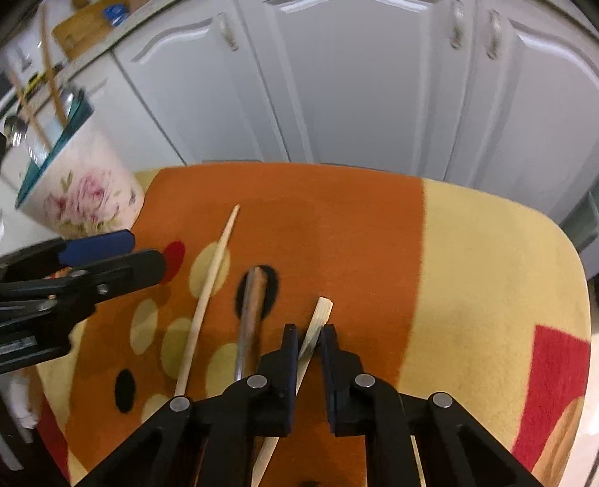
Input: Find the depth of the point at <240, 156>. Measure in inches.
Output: 30.8 inches
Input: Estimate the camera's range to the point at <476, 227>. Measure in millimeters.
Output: 134 millimeters
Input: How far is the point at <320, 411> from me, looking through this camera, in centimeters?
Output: 10.4 centimeters
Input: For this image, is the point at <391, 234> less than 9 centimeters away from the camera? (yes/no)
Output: no
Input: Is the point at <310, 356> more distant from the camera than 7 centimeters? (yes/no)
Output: yes
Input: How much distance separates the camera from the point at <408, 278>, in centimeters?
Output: 12.9 centimeters
